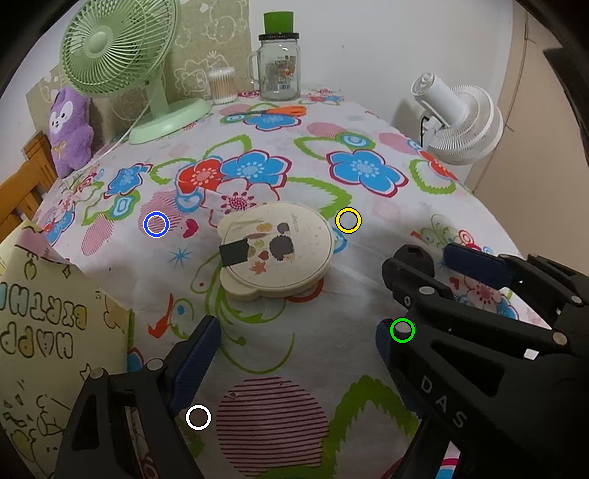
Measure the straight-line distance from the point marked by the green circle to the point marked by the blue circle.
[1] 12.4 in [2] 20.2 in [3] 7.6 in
3
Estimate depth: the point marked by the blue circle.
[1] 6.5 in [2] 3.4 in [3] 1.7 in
1
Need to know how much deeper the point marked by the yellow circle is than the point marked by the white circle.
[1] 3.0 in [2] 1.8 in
1
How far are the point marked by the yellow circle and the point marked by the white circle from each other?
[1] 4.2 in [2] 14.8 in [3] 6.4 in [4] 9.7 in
3
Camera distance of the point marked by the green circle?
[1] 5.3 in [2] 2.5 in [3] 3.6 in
2
